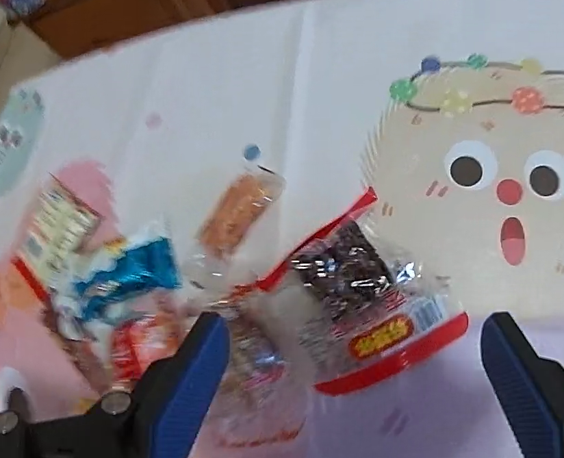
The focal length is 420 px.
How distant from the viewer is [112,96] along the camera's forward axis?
312 millimetres

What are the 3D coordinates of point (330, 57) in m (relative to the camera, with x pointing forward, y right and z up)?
(0.254, 0.029, 0.110)

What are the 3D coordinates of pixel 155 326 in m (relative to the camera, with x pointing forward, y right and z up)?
(0.217, -0.070, -0.053)

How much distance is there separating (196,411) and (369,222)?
5.83 inches

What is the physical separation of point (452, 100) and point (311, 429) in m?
0.20

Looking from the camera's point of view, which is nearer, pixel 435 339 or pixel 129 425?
pixel 129 425

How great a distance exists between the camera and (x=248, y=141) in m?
0.26

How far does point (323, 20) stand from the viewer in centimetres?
26.4

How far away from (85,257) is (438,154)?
22.6 centimetres

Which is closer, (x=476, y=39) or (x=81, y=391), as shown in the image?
(x=476, y=39)

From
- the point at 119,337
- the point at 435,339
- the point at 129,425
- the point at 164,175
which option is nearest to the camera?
the point at 129,425

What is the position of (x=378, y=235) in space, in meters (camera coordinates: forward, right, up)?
(0.215, 0.051, -0.004)

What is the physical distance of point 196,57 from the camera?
292mm

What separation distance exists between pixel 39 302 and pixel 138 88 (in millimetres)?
184

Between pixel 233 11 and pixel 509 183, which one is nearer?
pixel 509 183

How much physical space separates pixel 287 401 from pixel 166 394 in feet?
0.45

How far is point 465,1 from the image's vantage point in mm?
234

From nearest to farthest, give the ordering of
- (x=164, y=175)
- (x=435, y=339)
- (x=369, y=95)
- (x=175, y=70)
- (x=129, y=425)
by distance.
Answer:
1. (x=129, y=425)
2. (x=435, y=339)
3. (x=369, y=95)
4. (x=164, y=175)
5. (x=175, y=70)

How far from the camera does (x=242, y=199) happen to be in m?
0.23

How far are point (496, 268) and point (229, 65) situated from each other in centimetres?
21.8

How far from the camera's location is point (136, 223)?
0.27 metres

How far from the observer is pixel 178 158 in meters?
0.27

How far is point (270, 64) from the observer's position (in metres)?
0.27
